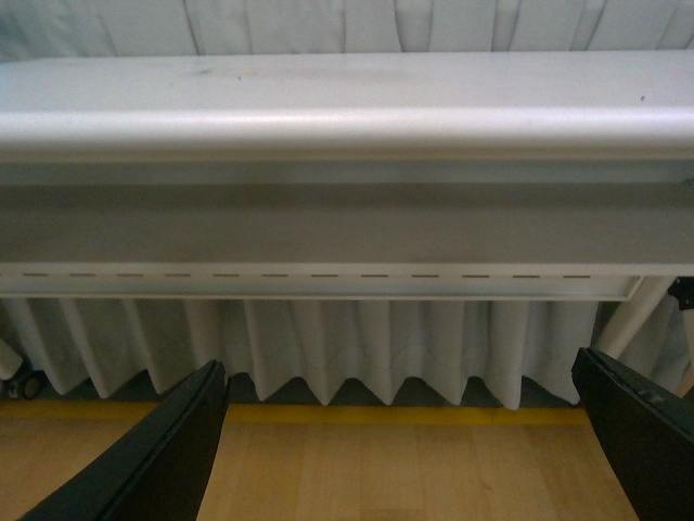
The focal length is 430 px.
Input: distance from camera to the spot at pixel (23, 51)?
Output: 63 centimetres
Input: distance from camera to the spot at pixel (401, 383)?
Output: 84 centimetres
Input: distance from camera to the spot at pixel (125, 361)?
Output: 88 centimetres
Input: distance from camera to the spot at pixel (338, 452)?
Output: 81 centimetres
